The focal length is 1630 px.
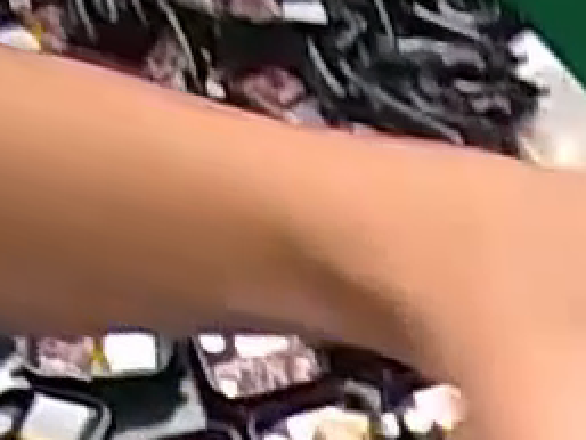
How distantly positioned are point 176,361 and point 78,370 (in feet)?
0.10

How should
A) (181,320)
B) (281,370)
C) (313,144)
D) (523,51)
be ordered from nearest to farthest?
(313,144)
(181,320)
(281,370)
(523,51)

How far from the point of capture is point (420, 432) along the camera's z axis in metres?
0.47

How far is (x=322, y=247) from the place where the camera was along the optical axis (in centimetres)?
29.2

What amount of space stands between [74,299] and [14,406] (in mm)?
126

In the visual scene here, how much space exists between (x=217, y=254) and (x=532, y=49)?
340 millimetres

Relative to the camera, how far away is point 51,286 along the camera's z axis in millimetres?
364

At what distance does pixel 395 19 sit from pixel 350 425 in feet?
0.81

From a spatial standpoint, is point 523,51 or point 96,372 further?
point 523,51

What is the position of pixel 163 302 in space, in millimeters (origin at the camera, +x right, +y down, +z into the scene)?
(-27, 17, 350)

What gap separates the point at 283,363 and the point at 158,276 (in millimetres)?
155

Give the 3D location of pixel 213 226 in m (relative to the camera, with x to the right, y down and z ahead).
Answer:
(-0.015, 0.001, 0.318)

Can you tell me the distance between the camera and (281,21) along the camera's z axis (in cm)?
62.6

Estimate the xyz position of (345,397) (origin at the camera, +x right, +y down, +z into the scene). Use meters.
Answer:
(0.015, 0.051, 0.474)

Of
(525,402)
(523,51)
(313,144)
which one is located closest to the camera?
(525,402)

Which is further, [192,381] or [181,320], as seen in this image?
[192,381]

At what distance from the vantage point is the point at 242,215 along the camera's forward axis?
31.0 cm

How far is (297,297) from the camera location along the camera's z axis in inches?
12.18

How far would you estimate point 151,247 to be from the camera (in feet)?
1.10

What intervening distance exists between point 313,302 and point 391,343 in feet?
0.07

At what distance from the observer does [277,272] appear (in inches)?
12.15

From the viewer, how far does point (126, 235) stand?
0.34 meters
